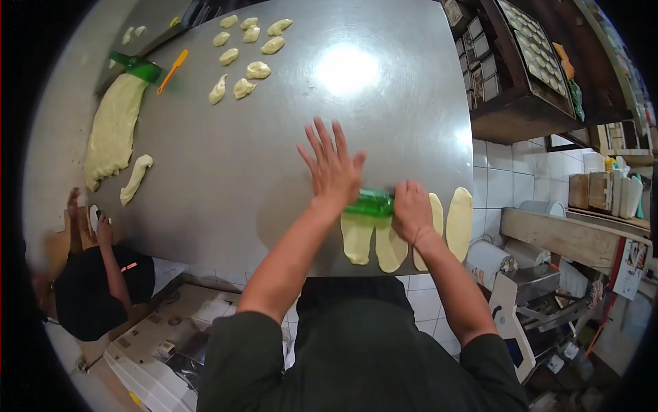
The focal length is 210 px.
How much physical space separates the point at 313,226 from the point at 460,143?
0.419 metres

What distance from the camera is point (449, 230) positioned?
0.491 metres

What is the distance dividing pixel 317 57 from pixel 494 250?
4.588ft

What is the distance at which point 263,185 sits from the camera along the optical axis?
50.1 cm

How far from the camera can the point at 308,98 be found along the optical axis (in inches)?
18.28

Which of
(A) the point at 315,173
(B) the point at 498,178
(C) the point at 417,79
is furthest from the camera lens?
(B) the point at 498,178

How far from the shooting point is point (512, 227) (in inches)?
48.95

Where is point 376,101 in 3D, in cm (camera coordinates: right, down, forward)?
(7.4, -26.2, 46.4)

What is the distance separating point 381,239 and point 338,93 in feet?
1.227

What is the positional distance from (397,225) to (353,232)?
0.383 ft

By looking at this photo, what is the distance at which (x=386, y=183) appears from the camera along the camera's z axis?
0.492 meters

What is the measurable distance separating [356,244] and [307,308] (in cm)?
22.8

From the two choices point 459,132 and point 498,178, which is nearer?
point 459,132

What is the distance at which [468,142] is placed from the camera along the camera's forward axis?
46.8 cm

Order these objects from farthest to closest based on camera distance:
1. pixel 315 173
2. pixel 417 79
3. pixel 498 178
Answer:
1. pixel 498 178
2. pixel 417 79
3. pixel 315 173

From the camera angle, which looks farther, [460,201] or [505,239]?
[505,239]

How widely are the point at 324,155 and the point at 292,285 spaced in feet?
0.796

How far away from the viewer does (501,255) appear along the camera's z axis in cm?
103.8

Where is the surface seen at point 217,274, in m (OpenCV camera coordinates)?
(-0.774, 0.394, 1.057)

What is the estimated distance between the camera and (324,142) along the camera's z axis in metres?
0.386

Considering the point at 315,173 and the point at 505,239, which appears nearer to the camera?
the point at 315,173

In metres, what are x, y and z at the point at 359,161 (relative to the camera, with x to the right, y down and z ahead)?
(0.026, -0.093, 0.407)

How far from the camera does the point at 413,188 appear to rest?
43.2 centimetres
